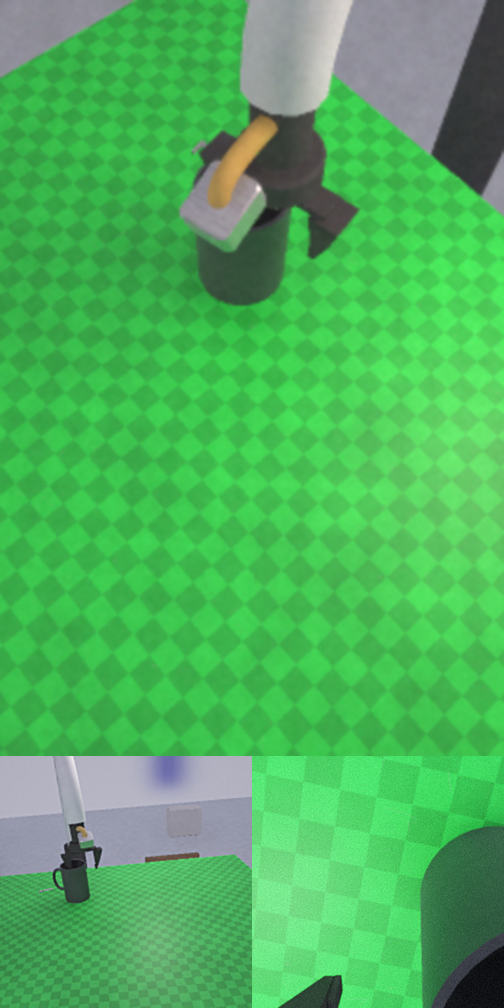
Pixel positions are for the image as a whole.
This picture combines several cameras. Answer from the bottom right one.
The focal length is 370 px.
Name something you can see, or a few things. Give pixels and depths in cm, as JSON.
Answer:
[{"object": "mug", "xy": [501, 992], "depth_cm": 17.0}]

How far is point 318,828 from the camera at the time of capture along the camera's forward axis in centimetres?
19.1

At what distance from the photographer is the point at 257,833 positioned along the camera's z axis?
0.195 meters

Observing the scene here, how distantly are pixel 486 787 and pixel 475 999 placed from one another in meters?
0.100

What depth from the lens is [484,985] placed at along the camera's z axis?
0.175m

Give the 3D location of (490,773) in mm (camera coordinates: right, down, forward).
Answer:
(54, -52, 174)

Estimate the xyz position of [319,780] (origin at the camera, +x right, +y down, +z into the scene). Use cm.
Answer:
(-2.8, -5.0, 18.3)

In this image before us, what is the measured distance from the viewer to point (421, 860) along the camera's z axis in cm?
19.1

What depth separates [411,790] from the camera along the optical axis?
7.10 inches

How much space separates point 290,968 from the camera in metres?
0.219

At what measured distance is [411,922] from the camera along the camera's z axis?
202 mm

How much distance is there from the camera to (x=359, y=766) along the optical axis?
0.589 feet
